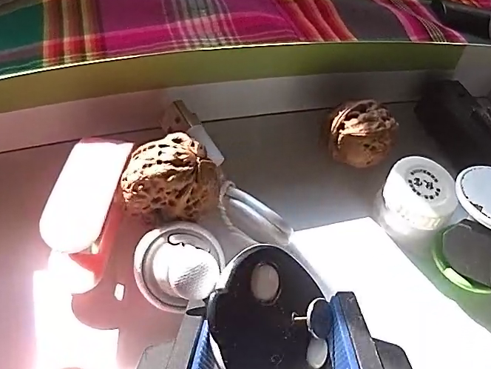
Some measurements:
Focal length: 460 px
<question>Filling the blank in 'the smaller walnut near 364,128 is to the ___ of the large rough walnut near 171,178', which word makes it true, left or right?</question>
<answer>Right.</answer>
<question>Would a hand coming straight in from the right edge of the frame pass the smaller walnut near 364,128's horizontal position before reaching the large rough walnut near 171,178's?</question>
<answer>Yes.</answer>
